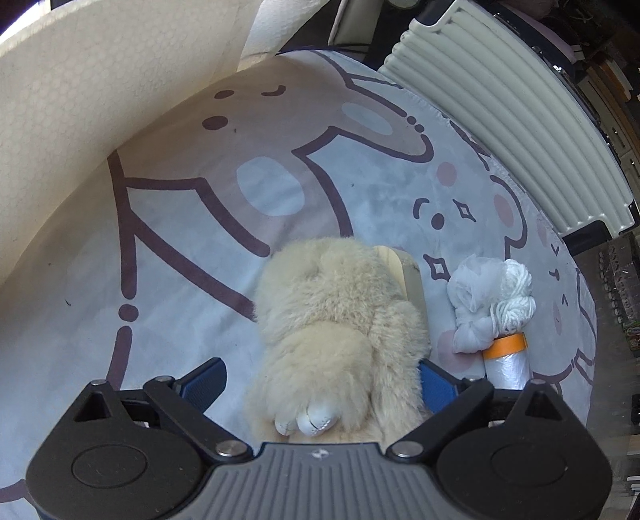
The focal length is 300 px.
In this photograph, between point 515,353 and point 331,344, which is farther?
point 515,353

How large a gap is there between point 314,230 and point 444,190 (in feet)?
0.58

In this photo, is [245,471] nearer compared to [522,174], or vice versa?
[245,471]

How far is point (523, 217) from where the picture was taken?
355mm

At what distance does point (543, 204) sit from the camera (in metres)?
0.38

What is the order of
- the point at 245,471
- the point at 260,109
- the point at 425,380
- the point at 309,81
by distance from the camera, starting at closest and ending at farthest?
1. the point at 245,471
2. the point at 425,380
3. the point at 260,109
4. the point at 309,81

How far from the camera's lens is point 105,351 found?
0.16 meters

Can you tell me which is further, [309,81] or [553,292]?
[553,292]

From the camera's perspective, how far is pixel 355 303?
0.456 feet

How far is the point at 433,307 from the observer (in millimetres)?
245

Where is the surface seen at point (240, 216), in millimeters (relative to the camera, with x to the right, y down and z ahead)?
(-59, -57, 214)

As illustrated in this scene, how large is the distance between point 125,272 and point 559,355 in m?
0.50

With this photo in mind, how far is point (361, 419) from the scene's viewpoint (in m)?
0.12

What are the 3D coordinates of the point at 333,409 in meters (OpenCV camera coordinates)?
(0.006, 0.050, 0.120)

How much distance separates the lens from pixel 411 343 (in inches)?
5.38

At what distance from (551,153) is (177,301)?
1.631 feet

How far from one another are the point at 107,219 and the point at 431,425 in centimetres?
23.9

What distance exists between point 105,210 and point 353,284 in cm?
19.7

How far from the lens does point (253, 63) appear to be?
29.2cm

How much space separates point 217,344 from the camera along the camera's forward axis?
182 millimetres

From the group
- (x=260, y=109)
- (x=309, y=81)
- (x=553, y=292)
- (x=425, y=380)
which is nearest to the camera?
(x=425, y=380)

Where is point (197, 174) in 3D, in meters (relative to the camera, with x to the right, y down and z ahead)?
(-0.098, -0.095, 0.215)

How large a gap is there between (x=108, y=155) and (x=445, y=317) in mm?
338
